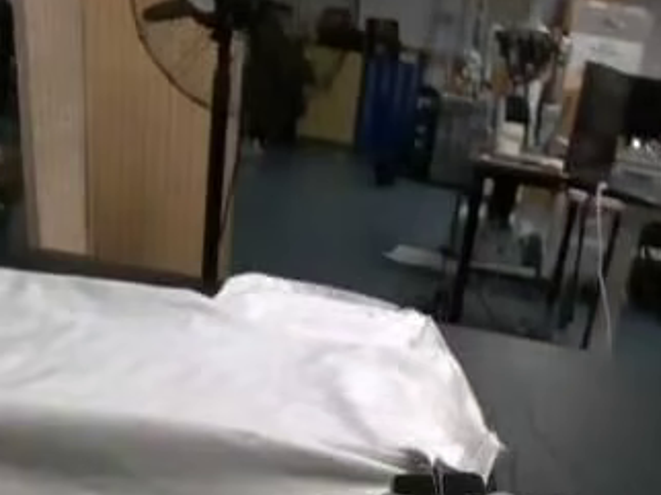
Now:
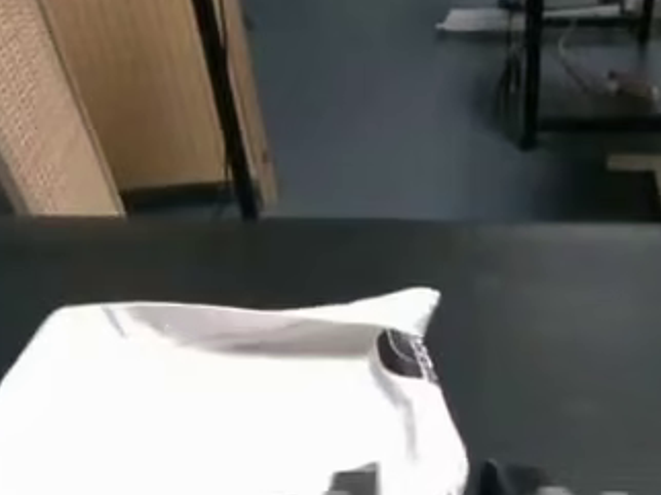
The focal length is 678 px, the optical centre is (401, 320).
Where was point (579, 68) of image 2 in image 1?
[496, 311]
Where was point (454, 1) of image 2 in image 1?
[402, 238]
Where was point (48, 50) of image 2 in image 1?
[80, 191]
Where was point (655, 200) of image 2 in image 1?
hidden
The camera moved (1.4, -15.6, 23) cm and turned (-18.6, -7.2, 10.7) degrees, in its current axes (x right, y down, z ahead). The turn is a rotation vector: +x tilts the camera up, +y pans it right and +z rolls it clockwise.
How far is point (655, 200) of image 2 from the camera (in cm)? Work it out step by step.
Same point in image 1: hidden, so can't triangulate
Depth ≈ 185.6 cm
